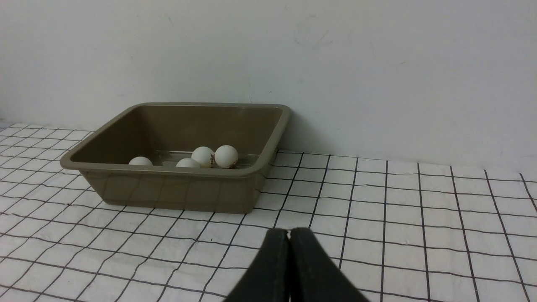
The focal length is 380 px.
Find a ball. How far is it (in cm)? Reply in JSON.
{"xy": [226, 155], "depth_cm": 63.4}
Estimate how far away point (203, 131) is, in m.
0.698
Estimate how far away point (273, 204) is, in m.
0.564
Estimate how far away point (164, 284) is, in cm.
44.6
